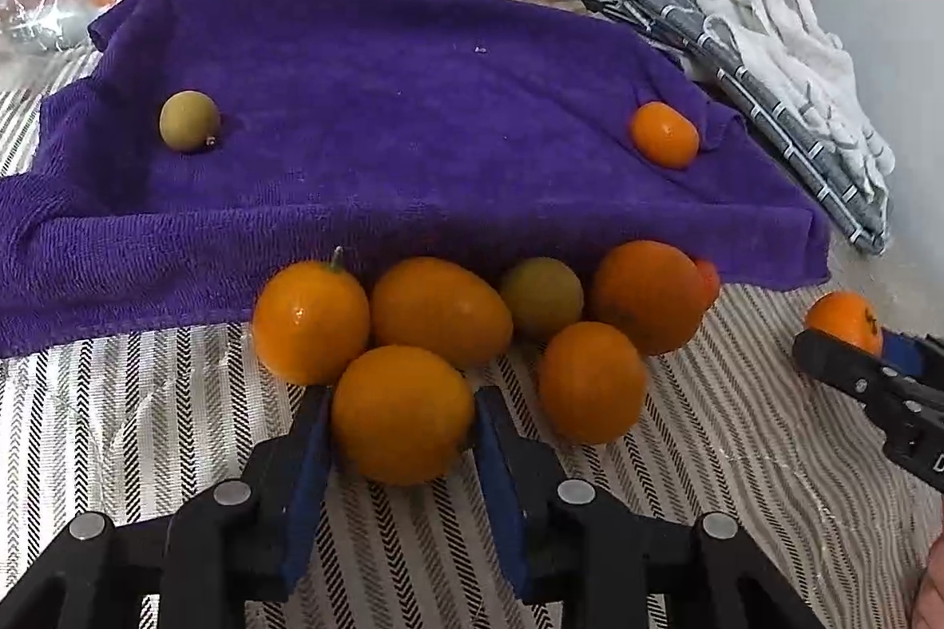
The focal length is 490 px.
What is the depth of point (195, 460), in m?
0.112
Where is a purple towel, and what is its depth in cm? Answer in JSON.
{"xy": [394, 122], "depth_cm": 21.3}
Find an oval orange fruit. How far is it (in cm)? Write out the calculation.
Location: (310, 327)
Opposite edges: (292, 265), (330, 382)
Size in pixels = √((330 − 292)² + (382 − 265)²) = 123 px
Physical size ≈ 3.0 cm
Depth = focal length × physical size / size in pixels = 490 × 3.0 / 123 = 12.0 cm
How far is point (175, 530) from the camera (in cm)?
6.5
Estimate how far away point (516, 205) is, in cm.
13.8
